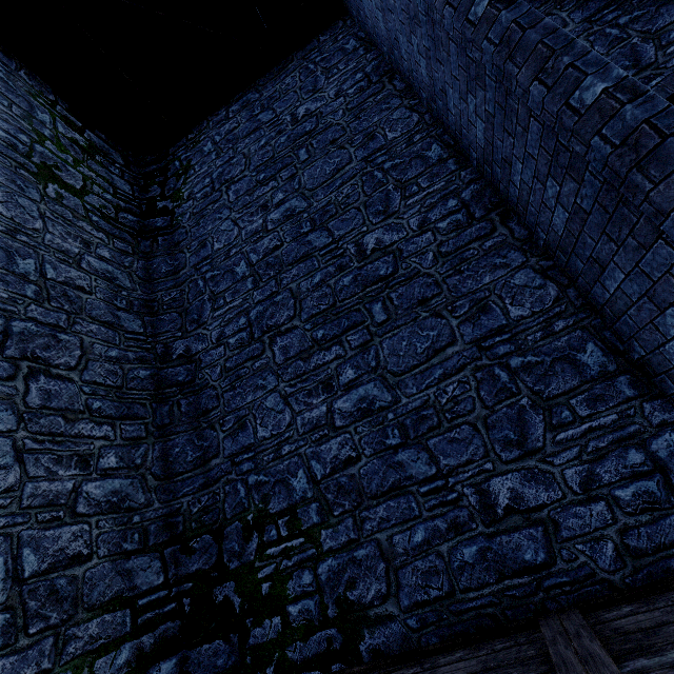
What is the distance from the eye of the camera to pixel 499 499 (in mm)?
3295

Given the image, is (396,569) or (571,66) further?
(396,569)

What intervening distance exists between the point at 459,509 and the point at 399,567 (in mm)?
852

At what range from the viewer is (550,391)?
343cm

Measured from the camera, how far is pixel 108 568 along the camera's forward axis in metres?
3.59

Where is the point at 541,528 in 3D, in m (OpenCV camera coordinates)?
(1.89, 1.76, 3.11)

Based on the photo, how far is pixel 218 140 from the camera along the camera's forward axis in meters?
7.18

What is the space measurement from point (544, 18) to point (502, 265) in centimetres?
218

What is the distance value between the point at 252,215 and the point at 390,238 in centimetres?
270

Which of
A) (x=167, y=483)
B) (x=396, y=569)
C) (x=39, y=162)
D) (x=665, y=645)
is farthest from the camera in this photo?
(x=39, y=162)

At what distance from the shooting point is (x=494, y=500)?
10.9 feet

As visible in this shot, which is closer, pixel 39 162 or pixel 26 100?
pixel 39 162

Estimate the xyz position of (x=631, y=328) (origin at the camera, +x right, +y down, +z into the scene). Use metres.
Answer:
(2.66, -0.08, 3.05)

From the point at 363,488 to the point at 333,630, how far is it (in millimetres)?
1396

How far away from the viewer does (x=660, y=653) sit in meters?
2.01

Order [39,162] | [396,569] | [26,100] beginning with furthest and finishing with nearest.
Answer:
[26,100]
[39,162]
[396,569]

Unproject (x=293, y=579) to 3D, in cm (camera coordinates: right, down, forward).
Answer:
(-49, 272, 377)

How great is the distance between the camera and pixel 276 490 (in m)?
4.18

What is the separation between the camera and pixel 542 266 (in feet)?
12.6

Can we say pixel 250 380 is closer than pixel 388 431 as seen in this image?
No

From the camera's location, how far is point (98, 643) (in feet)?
10.6

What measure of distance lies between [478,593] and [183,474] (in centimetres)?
375

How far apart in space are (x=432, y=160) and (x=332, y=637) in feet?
19.7
